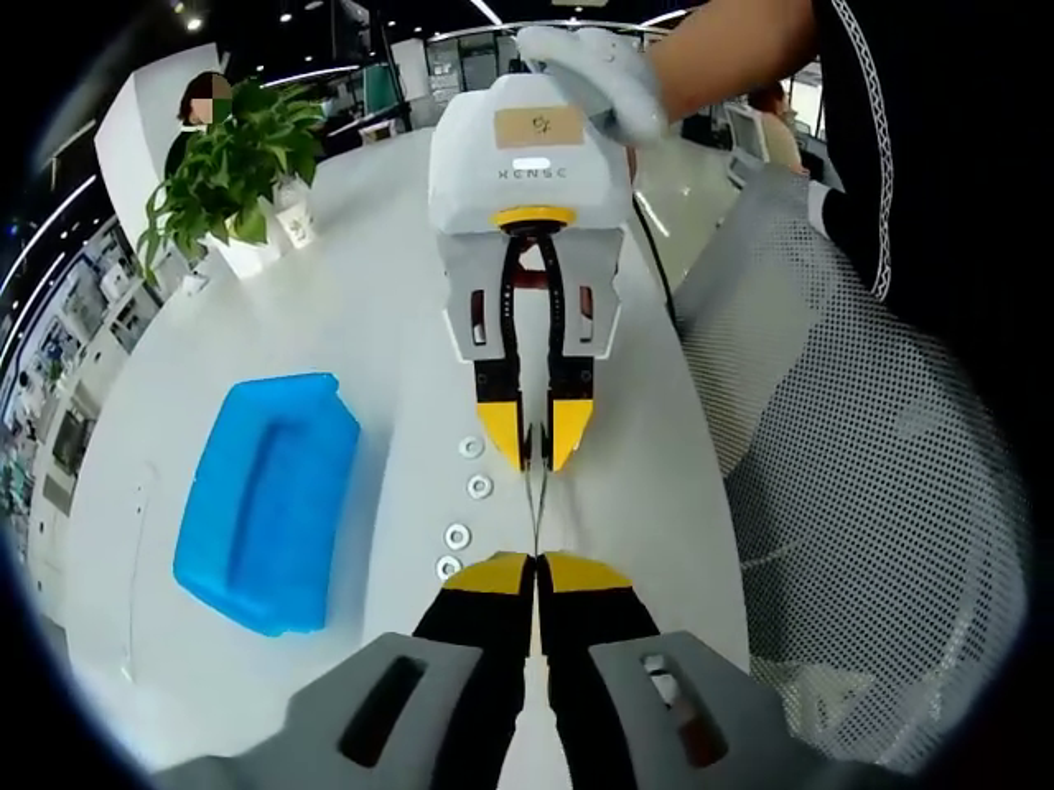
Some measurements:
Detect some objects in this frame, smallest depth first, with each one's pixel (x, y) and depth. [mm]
1. metal washer: [447, 566]; 175 mm
2. metal washer: [457, 537]; 186 mm
3. metal washer: [480, 486]; 204 mm
4. metal washer: [471, 446]; 221 mm

